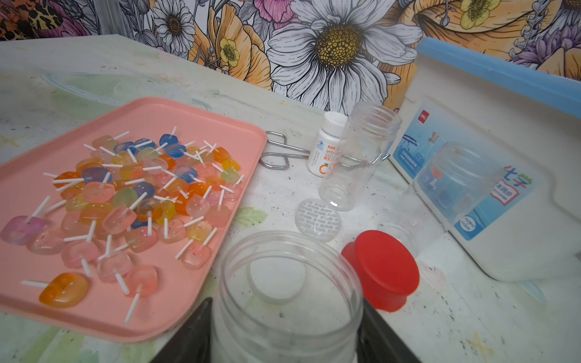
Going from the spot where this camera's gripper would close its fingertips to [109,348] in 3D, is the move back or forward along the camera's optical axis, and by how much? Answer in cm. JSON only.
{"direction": "forward", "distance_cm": 3.5}

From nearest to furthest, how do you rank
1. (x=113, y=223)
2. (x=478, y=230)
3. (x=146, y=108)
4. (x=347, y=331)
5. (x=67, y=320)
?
(x=347, y=331) → (x=67, y=320) → (x=113, y=223) → (x=478, y=230) → (x=146, y=108)

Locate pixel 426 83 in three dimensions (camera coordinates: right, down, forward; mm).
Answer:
(221, -154, 317)

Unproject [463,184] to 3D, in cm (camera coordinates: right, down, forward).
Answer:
(15.3, -0.4, 17.4)

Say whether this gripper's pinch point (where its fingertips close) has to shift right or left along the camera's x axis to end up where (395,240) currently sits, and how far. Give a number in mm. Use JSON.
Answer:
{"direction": "right", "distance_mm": 116}

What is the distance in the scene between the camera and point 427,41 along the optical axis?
306 mm

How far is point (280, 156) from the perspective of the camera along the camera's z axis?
331mm

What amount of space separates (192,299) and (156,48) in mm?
656

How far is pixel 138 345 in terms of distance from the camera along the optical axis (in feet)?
0.439

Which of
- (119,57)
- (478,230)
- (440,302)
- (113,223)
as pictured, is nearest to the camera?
(113,223)

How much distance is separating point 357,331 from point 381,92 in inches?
21.53

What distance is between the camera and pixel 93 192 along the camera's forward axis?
7.30 inches

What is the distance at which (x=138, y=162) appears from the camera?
23.6cm

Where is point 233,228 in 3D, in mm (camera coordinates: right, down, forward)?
(-55, 38, 216)

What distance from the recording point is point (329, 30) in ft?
1.534

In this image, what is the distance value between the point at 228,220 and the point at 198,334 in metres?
0.140

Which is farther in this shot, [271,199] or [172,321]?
[271,199]

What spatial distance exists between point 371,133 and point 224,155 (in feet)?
0.618

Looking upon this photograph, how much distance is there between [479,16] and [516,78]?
1.002 ft

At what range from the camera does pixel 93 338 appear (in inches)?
5.19

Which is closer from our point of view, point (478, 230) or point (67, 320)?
point (67, 320)

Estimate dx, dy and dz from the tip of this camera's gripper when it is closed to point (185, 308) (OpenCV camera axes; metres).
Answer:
(-0.073, 0.030, 0.053)

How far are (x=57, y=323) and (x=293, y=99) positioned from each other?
1.884ft

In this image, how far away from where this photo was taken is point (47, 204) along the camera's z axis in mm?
184

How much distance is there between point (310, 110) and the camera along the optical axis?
50.5 cm

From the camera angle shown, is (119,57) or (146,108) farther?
(119,57)

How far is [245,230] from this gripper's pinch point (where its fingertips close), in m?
0.129
